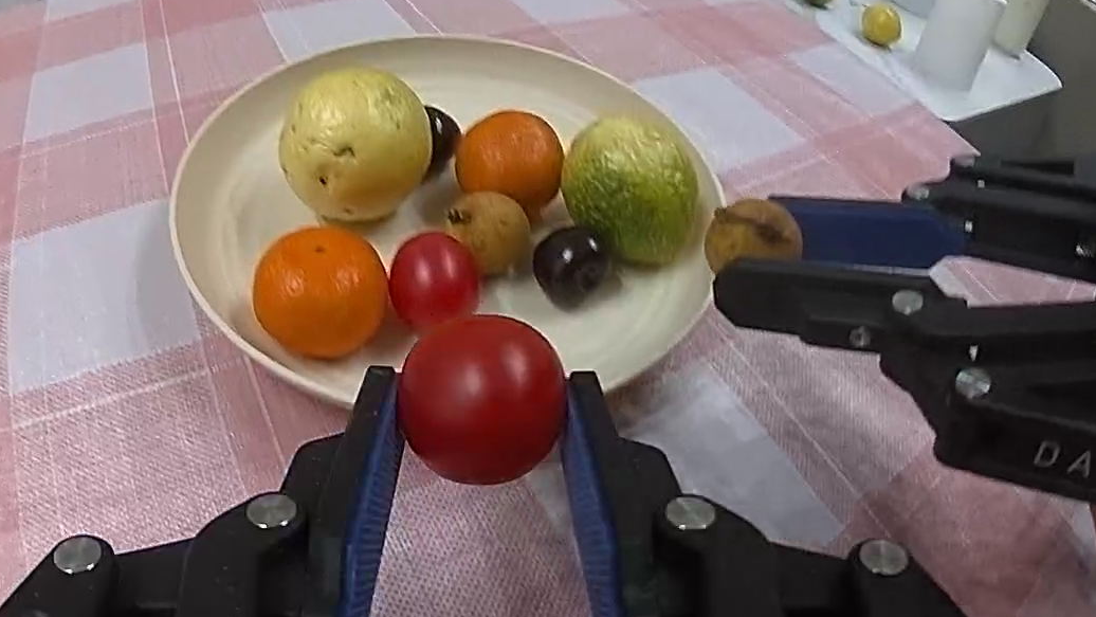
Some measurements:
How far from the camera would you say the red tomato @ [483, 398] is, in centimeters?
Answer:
around 10.8 centimeters
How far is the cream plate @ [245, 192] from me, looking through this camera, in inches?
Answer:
around 9.3 inches
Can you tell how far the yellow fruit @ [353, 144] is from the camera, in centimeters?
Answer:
around 20.1 centimeters
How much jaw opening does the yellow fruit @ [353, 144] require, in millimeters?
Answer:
around 53 millimeters
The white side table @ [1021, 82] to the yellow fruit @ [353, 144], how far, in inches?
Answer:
around 38.8 inches
